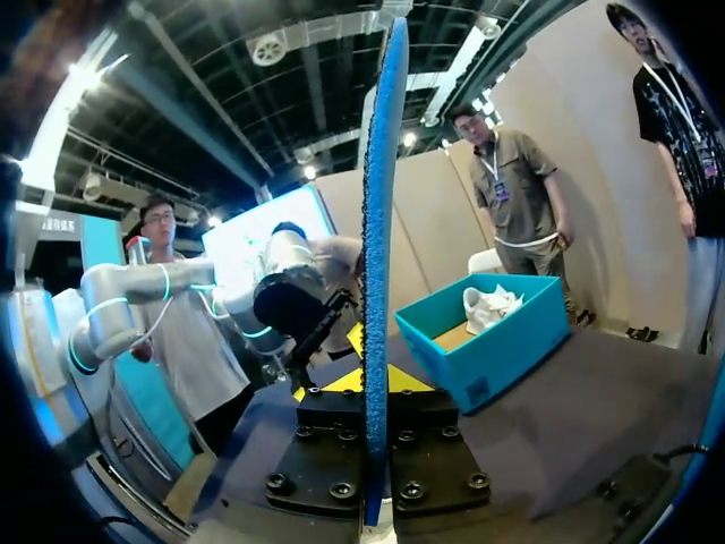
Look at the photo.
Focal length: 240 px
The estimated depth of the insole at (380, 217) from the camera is 0.07 meters.
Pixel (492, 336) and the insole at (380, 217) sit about 0.36 meters from each other.
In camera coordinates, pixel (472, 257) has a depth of 1.84 meters.
